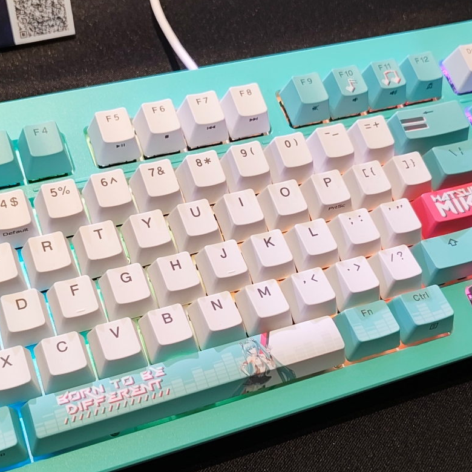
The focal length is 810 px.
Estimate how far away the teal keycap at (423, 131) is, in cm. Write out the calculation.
Opposite edges: (392, 135), (469, 122)
Actual size ≈ 3.4 cm
Apparent size = √((469 - 392)² + (135 - 122)²) = 78 px
Distance from the camera = focal length · actual size / apparent size = 810 · 3.4 / 78 = 35.3 cm
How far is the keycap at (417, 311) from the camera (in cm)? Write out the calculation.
Opposite edges: (397, 322), (450, 305)
Actual size ≈ 2.2 cm
Apparent size = √((450 - 397)² + (322 - 305)²) = 56 px
Distance from the camera = focal length · actual size / apparent size = 810 · 2.2 / 56 = 31.8 cm
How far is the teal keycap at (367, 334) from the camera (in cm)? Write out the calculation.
Opposite edges: (342, 337), (396, 321)
Actual size ≈ 2.1 cm
Apparent size = √((396 - 342)² + (337 - 321)²) = 56 px
Distance from the camera = focal length · actual size / apparent size = 810 · 2.1 / 56 = 30.4 cm
